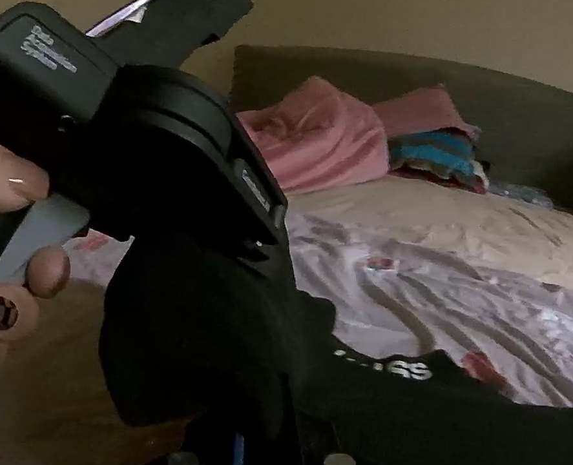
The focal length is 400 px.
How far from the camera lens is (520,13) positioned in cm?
165.6

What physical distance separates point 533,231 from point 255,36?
1.981m

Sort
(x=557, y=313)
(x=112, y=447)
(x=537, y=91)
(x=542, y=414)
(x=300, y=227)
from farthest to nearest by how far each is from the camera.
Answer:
(x=537, y=91), (x=300, y=227), (x=557, y=313), (x=542, y=414), (x=112, y=447)

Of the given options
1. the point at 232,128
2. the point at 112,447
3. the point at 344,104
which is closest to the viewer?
the point at 232,128

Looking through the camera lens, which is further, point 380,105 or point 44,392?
point 380,105

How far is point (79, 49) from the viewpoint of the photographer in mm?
83

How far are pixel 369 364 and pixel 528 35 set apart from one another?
7.260ft

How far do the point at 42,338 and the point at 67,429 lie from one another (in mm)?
129

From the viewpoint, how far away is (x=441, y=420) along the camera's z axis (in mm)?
236

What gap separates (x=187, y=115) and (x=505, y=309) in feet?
1.642

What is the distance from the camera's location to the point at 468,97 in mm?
1736

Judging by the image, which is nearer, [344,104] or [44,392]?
[44,392]

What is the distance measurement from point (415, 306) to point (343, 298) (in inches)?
3.45

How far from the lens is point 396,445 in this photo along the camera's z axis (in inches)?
8.31

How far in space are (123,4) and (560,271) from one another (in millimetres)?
2734

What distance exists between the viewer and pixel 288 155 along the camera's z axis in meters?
1.041

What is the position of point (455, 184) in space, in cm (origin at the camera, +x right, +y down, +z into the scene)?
(69.8, -21.5, 153.1)

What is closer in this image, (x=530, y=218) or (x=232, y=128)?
(x=232, y=128)

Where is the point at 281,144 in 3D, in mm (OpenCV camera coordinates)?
(-11, -264, 1163)

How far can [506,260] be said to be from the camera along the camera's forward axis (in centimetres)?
71.9

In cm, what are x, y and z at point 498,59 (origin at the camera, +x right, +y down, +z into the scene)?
(113.6, -96.6, 176.9)

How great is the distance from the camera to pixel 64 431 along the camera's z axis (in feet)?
0.707

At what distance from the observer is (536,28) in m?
1.637
